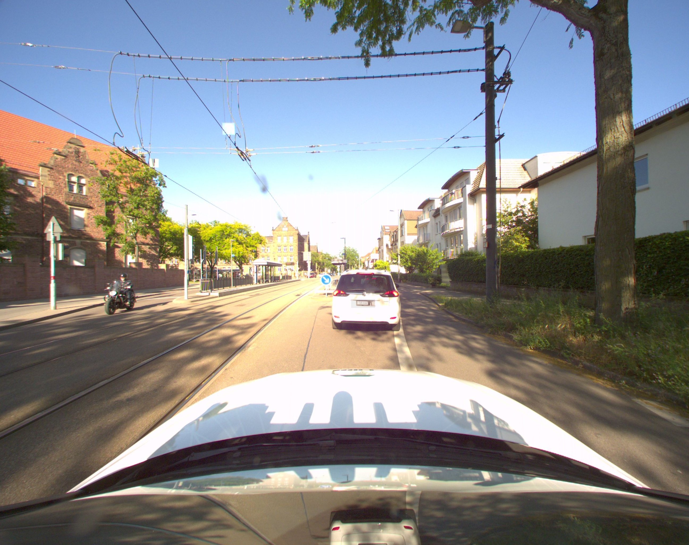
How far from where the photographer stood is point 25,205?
27.6 m

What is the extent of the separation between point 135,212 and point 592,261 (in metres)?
39.5

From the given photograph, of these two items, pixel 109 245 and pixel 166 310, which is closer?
pixel 166 310

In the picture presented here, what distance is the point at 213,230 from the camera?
5380 centimetres

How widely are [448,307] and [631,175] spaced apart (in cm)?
672

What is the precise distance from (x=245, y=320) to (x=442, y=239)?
27.1 m

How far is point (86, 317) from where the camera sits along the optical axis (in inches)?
385

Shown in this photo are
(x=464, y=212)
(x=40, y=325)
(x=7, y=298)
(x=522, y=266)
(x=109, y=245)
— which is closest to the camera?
(x=40, y=325)

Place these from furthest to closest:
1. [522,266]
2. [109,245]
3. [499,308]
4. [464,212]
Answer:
[109,245], [464,212], [522,266], [499,308]

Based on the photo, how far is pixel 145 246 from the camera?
3713 cm

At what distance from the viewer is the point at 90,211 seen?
3159 cm

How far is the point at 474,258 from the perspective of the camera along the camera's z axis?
622 inches

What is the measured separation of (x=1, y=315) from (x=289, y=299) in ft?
36.3

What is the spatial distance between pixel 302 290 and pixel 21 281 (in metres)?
16.8

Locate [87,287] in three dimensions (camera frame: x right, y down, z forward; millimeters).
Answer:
(-19710, 1194, 19369)

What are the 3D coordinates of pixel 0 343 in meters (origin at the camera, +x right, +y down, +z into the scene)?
(-8.36, 1.72, 6.18)

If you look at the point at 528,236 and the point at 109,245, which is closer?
the point at 528,236

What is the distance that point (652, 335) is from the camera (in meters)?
3.62

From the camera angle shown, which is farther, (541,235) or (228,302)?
(541,235)

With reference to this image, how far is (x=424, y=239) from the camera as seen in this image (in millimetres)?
38088

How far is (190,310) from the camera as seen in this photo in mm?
11293

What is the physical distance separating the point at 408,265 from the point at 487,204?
2583 cm

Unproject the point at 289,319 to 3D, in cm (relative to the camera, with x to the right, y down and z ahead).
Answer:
(-199, 160, 862)
